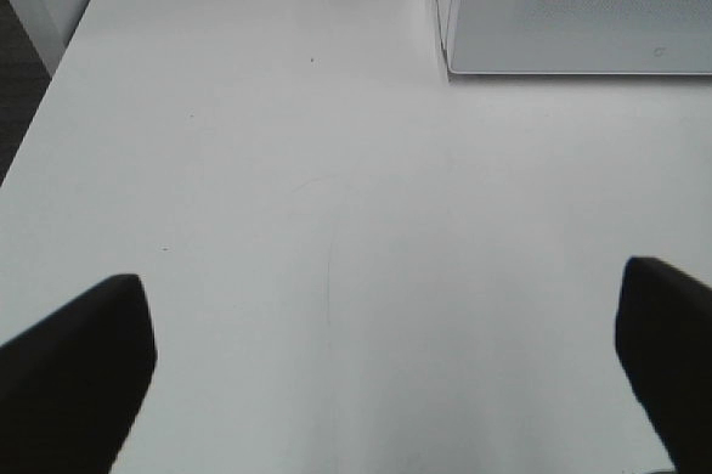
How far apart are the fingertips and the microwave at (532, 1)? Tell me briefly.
The microwave at (532, 1) lies roughly 41.4cm from the fingertips.
